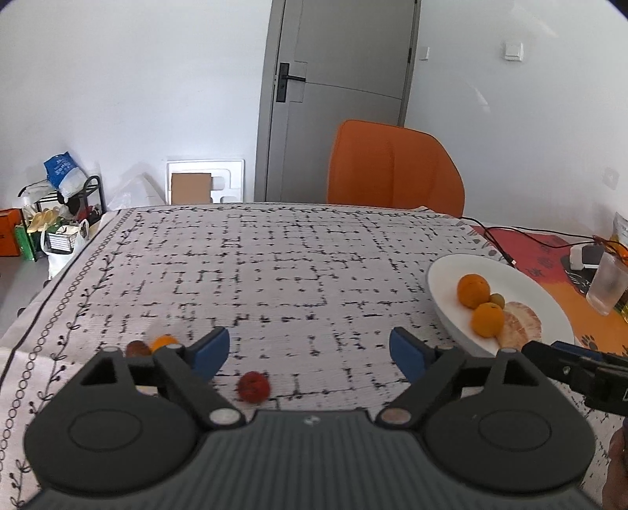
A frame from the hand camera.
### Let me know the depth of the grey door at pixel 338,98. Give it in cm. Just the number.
150.6

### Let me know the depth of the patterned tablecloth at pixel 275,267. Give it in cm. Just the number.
34.4

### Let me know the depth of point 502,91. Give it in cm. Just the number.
84.6

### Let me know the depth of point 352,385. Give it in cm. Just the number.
22.1

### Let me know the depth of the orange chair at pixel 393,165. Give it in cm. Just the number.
82.6

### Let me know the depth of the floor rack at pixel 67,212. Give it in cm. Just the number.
130.0

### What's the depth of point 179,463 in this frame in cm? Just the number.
4.2

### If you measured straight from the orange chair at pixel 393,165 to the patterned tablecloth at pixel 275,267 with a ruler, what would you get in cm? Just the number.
63.6

